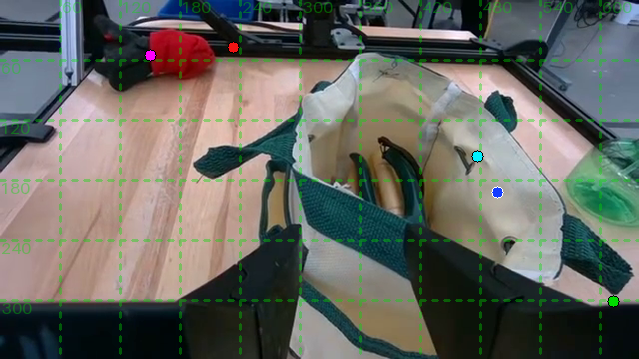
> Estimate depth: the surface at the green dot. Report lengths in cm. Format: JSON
{"estimate_cm": 27.4}
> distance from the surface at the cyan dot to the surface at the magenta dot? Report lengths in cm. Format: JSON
{"estimate_cm": 45.6}
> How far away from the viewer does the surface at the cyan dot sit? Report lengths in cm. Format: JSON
{"estimate_cm": 19.5}
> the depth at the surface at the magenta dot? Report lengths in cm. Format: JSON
{"estimate_cm": 45.5}
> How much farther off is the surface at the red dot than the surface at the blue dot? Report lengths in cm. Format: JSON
{"estimate_cm": 37.4}
